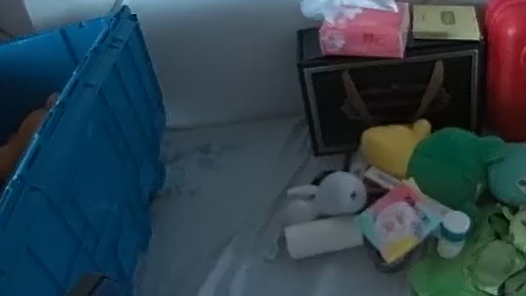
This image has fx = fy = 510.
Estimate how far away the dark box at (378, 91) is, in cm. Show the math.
Physical size ≈ 27.8 cm
Edge pixels: (301, 91), (481, 91)
Apparent size = 481 - 301 = 180 px
Distance from the camera = focal length × physical size / apparent size = 510 × 27.8 / 180 = 78.8 cm
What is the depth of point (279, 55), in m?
0.870
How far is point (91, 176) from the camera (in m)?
0.494
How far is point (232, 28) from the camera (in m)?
0.836
